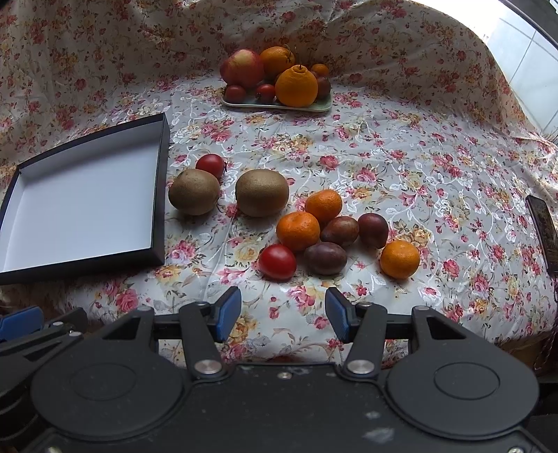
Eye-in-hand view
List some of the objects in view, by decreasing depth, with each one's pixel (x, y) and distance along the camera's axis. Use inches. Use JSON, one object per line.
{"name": "rectangular plate", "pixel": [323, 105], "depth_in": 15.6}
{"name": "red tomato", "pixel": [265, 93], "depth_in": 14.7}
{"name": "red tomato", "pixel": [233, 94], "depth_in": 14.7}
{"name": "red apple", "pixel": [244, 68], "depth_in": 14.0}
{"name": "red tomato", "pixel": [213, 164], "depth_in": 11.4}
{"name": "brown kiwi", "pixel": [259, 192], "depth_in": 10.2}
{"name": "brown kiwi", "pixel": [194, 192], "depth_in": 10.0}
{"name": "red tomato", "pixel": [277, 262], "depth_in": 9.4}

